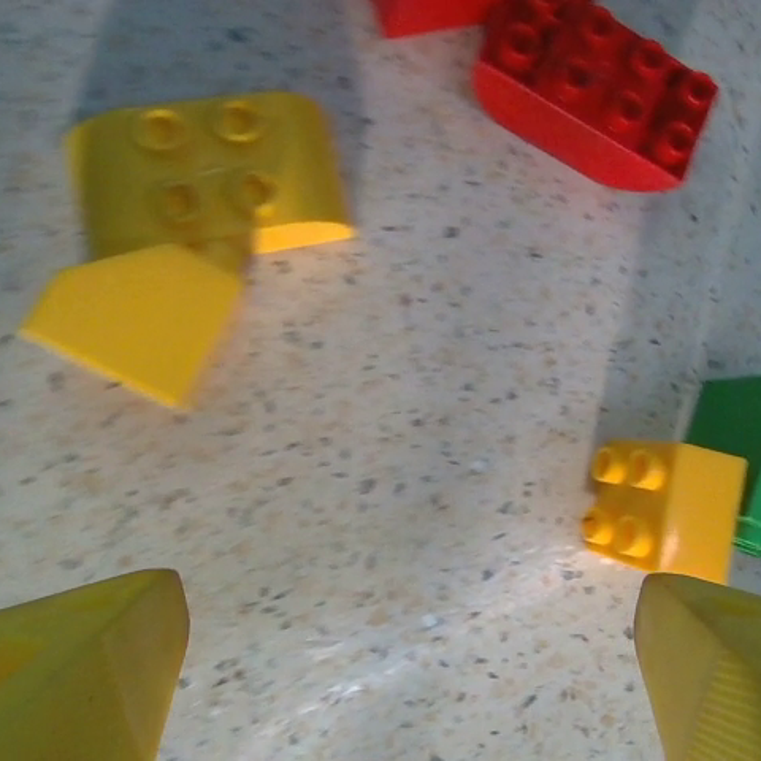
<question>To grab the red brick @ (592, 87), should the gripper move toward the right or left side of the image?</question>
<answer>right</answer>
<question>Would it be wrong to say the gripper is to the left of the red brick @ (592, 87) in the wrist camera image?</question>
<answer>no</answer>
